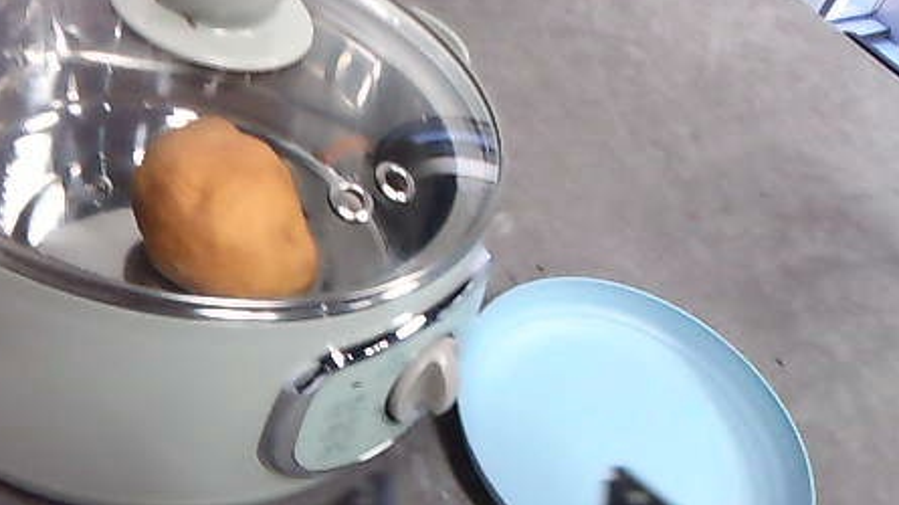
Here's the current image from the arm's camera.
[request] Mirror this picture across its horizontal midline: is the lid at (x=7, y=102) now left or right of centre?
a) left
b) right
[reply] a)
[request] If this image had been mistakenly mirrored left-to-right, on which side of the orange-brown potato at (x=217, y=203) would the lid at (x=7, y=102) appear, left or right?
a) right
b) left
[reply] a)
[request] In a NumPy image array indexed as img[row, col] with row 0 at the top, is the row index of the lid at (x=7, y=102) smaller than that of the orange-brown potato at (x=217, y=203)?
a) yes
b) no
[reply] a)
